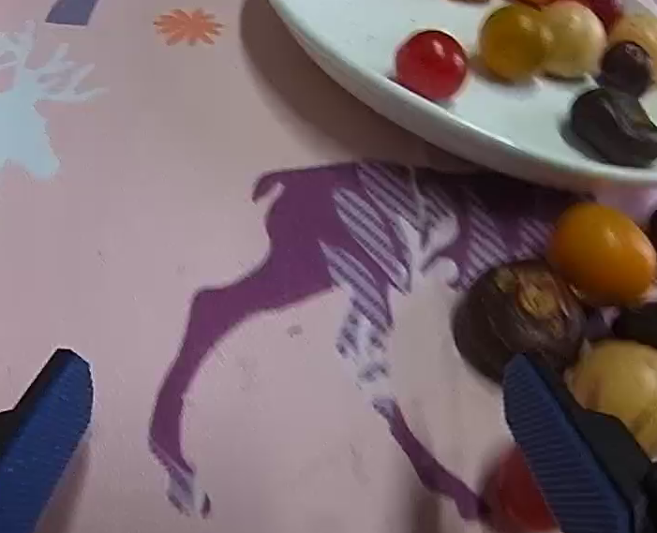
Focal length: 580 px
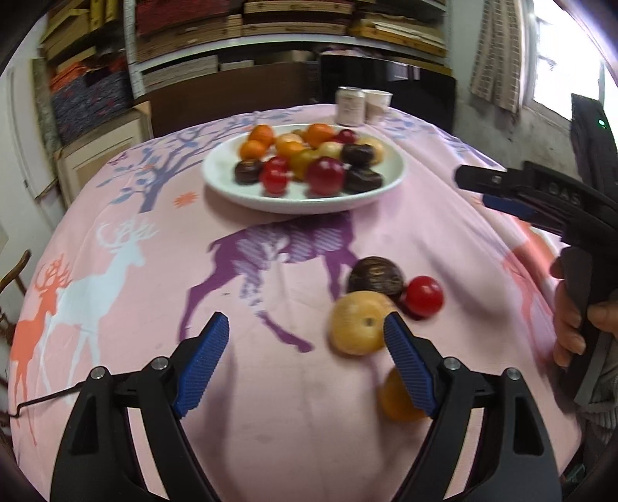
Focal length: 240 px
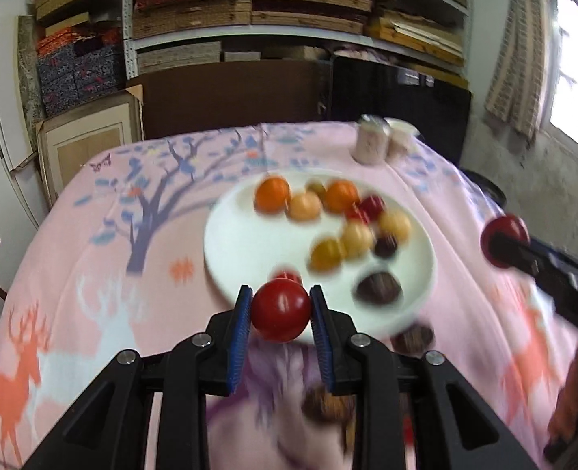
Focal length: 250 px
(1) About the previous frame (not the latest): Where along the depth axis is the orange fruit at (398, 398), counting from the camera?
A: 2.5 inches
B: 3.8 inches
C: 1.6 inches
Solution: B
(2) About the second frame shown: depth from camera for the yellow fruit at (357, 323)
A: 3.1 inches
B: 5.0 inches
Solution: B
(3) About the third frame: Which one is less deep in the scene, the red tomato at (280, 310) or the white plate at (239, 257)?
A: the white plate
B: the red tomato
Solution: B
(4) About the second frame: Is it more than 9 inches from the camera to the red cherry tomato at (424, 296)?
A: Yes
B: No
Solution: B
